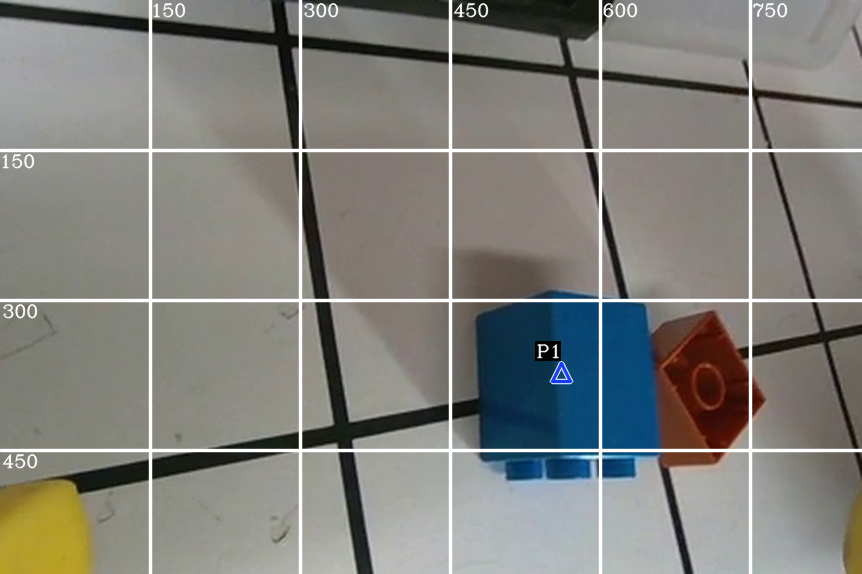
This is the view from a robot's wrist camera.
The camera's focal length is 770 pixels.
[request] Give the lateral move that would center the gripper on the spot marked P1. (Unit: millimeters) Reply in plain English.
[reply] Roughly 23 mm to the right.
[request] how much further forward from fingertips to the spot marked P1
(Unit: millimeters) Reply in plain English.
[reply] Roughly 76 mm.
